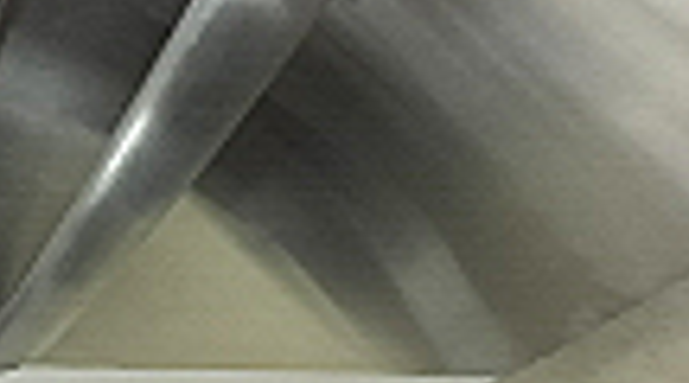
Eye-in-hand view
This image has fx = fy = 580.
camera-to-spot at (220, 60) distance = 19.1 cm
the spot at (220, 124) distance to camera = 20.4 cm
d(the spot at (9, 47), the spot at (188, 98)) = 6.7 cm
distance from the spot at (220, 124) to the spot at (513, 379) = 81.3 cm
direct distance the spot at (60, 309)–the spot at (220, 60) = 15.5 cm
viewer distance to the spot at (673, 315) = 76.1 cm
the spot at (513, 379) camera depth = 89.2 cm
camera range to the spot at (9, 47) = 19.8 cm
